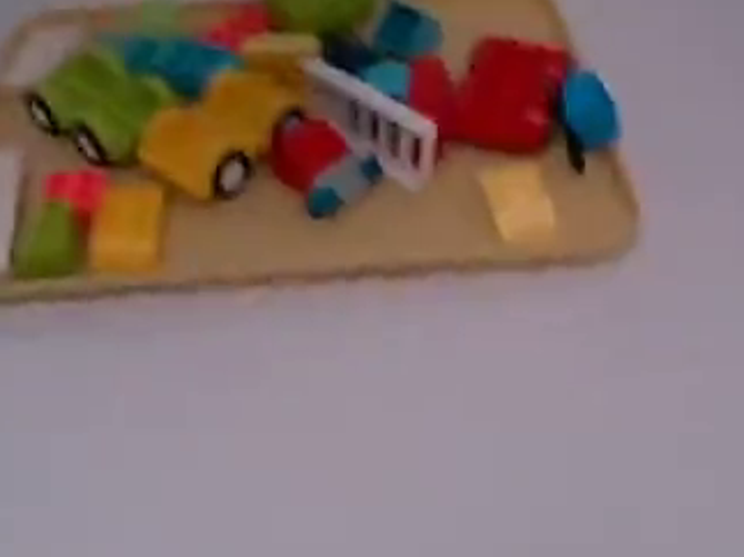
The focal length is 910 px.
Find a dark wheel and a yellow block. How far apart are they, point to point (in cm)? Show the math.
Dark wheel: pixel (231, 176), depth ≈ 50.4 cm
Yellow block: pixel (130, 217), depth ≈ 47.4 cm
Difference in the image plane ≈ 5.4 cm
Depth difference = 50.4 − 47.4 = 3.0 cm
Distance = √(difference in the image plane² + depth difference²) = √(5.4² + 3.0²) = 6.2 cm
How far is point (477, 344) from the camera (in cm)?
43.7
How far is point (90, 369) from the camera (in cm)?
42.9
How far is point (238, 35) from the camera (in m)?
0.610
